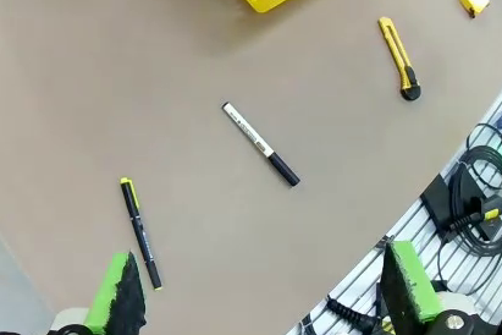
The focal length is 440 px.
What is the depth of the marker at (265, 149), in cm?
55.4
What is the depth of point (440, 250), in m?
0.743
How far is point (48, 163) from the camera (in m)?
0.483
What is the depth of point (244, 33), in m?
0.612
